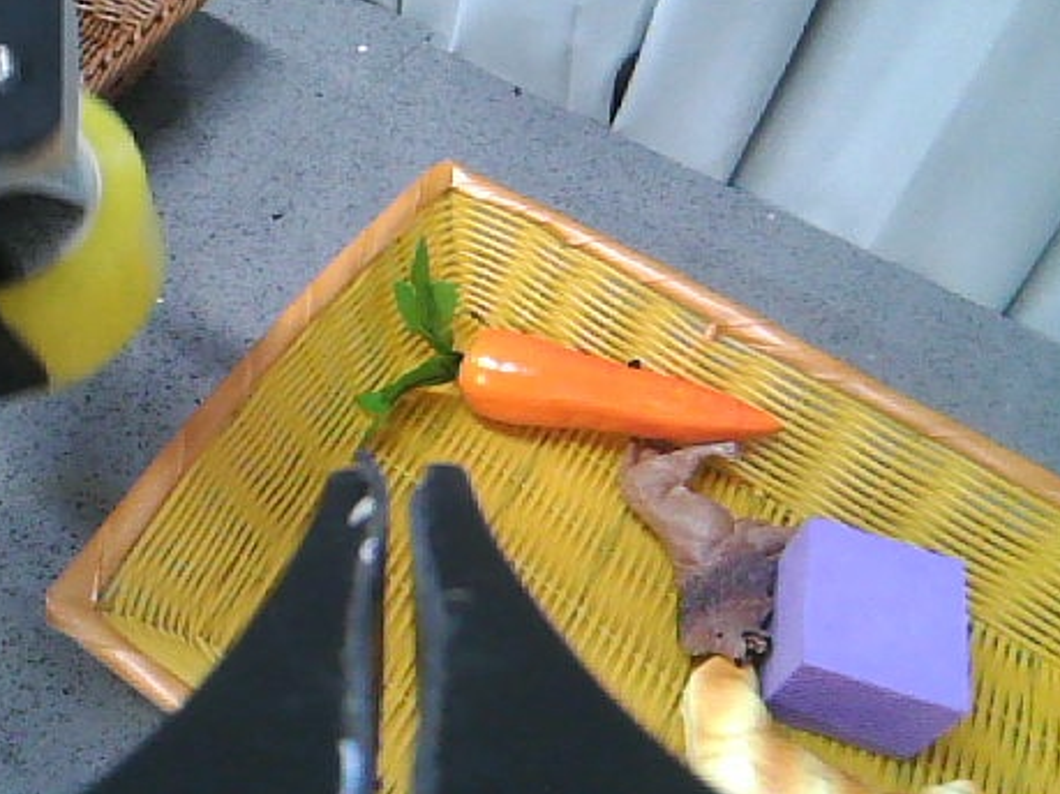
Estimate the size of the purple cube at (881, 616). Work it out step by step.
Physical size ≈ 7.6 cm
Edge pixels: (844, 739), (904, 542)
Apparent size = sqrt((904 - 844)^2 + (739 - 542)^2) = 206 px
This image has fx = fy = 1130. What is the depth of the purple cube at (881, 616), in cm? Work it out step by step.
Depth = focal length * physical size / apparent size = 1130 * 7.6 / 206 = 41.7 cm
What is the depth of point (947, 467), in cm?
47.3
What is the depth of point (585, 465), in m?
0.51
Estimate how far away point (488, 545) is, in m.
0.09
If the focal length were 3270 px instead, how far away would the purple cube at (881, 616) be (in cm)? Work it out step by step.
Depth = focal length * physical size / apparent size = 3270 * 7.6 / 206 = 120.6 cm
